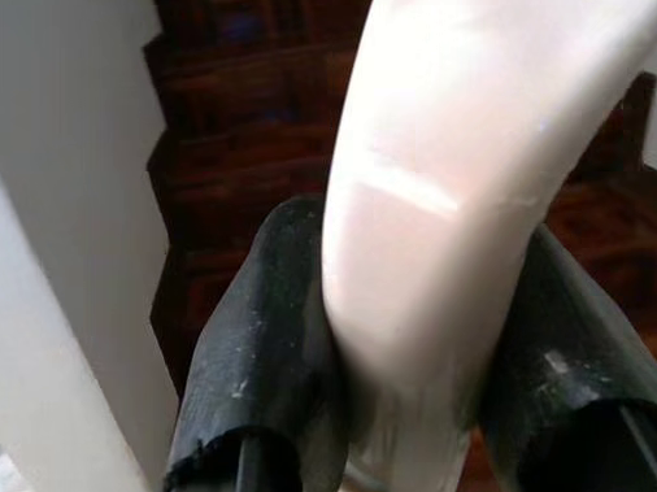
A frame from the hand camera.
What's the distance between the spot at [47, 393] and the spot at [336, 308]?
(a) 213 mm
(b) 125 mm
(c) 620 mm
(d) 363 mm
(c) 620 mm
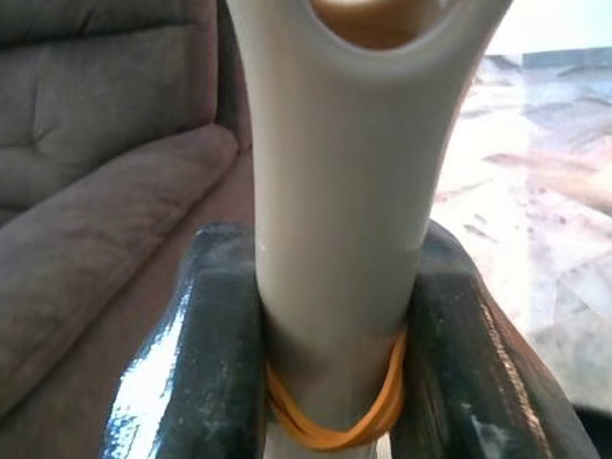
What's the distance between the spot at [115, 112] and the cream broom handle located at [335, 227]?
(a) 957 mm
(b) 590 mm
(a) 957 mm
